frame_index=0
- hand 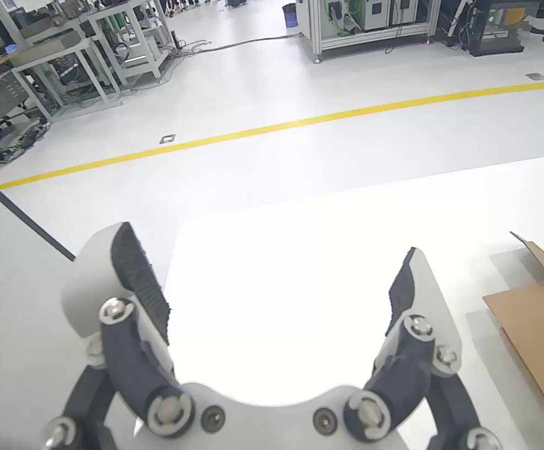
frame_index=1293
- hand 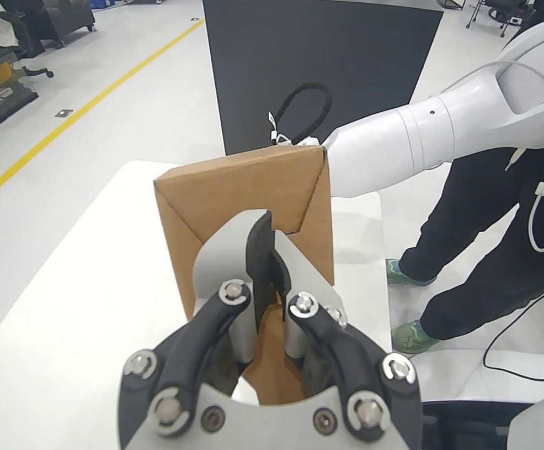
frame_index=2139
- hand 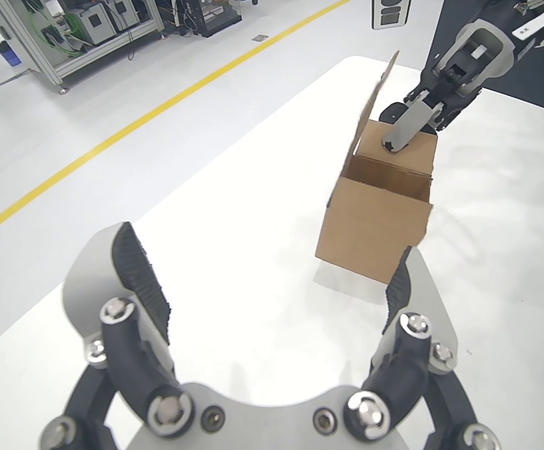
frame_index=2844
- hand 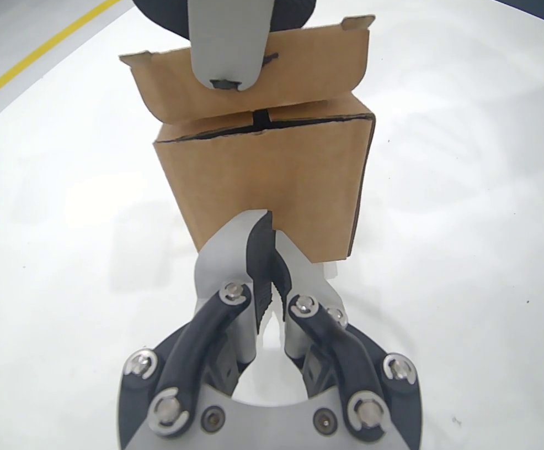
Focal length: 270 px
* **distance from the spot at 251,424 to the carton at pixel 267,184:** 9 centimetres
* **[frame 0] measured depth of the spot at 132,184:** 187 centimetres
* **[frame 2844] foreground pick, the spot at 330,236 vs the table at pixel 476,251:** the spot at 330,236
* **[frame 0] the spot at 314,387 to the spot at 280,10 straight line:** 562 centimetres
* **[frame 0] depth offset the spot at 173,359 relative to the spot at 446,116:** -138 centimetres
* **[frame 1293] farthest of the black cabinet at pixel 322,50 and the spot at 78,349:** the black cabinet at pixel 322,50
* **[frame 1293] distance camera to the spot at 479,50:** 320 centimetres
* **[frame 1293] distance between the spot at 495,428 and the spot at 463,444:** 10 centimetres
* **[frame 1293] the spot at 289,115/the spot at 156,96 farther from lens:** the spot at 156,96
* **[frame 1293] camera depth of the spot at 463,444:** 59 centimetres
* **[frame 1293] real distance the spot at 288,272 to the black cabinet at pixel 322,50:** 96 centimetres
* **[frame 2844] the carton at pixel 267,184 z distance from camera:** 12 centimetres
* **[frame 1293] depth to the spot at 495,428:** 60 centimetres
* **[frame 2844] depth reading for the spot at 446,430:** 13 centimetres
